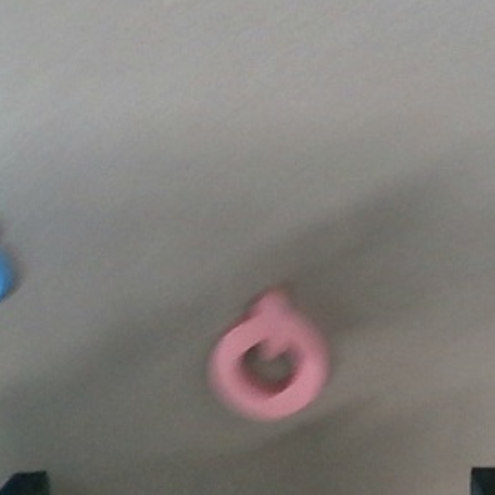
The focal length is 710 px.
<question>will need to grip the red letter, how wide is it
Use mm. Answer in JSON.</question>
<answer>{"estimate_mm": 33}</answer>
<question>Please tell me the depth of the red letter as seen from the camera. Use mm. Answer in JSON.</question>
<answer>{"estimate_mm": 216}</answer>
